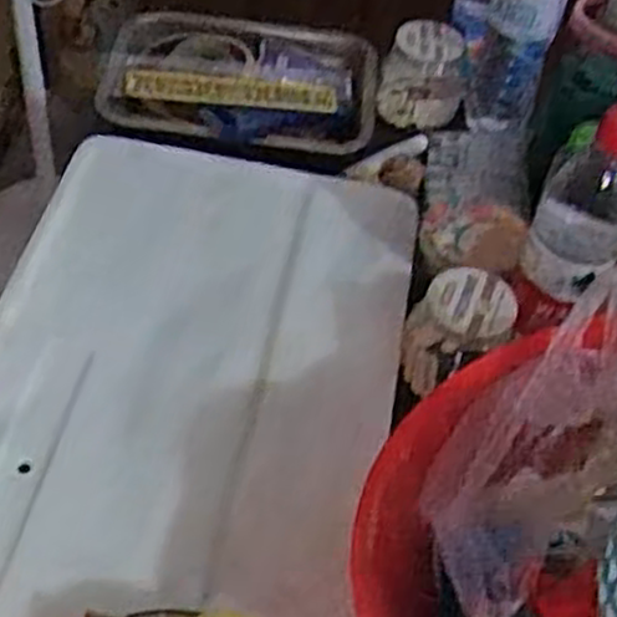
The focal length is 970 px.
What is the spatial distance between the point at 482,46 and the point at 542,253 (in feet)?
0.90

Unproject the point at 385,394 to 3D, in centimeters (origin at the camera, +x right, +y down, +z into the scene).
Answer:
(5.3, 6.0, 67.4)

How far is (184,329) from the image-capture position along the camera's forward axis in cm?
72.0

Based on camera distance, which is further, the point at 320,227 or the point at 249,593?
the point at 320,227

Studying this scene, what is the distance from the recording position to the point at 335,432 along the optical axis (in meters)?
0.66

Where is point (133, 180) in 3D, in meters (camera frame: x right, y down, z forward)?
(-0.149, -0.108, 0.813)

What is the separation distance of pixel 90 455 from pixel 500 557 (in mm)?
283

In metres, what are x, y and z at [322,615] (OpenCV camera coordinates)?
(0.008, 0.178, 0.568)

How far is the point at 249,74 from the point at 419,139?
0.561ft

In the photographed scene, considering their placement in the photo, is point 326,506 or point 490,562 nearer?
point 490,562

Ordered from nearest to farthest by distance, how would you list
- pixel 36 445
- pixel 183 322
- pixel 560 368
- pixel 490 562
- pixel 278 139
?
pixel 490 562 < pixel 560 368 < pixel 36 445 < pixel 183 322 < pixel 278 139

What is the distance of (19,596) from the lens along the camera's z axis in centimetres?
57.4

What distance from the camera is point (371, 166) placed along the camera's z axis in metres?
0.87

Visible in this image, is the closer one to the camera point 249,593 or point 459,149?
point 249,593

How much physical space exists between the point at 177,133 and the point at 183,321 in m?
0.21

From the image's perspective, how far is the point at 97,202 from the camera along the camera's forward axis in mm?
808

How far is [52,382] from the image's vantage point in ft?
2.27

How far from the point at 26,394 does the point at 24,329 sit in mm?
62

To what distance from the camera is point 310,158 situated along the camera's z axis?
86.0cm

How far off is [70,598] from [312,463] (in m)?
0.18

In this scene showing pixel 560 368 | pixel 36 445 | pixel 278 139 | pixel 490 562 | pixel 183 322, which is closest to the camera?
pixel 490 562

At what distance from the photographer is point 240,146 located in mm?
846

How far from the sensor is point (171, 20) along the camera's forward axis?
956mm
